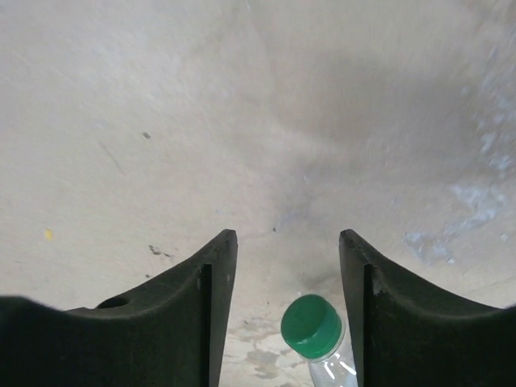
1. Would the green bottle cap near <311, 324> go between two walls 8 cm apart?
yes
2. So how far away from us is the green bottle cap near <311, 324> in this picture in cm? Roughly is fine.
About 18 cm from the camera.
